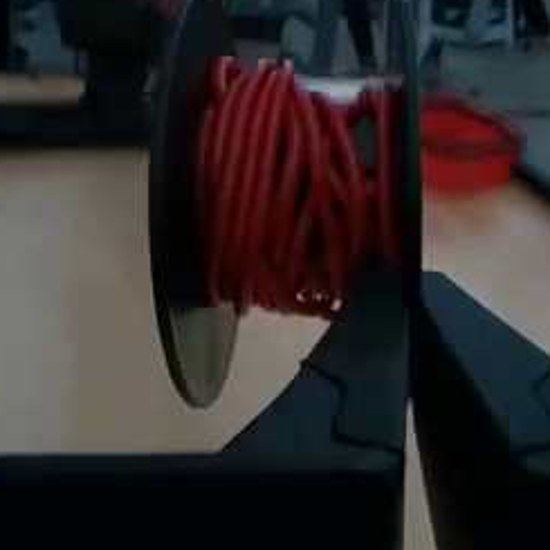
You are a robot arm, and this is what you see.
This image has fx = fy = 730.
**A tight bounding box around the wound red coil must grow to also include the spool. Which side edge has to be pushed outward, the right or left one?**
left

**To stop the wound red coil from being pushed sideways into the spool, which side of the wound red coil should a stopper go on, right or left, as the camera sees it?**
left

